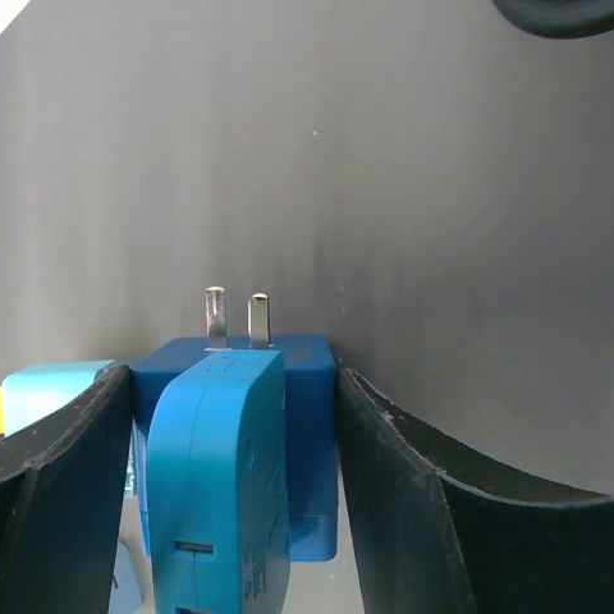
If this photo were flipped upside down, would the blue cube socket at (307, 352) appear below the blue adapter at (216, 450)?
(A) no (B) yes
B
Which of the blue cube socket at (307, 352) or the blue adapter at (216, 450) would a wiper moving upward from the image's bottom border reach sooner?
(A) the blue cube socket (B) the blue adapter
B
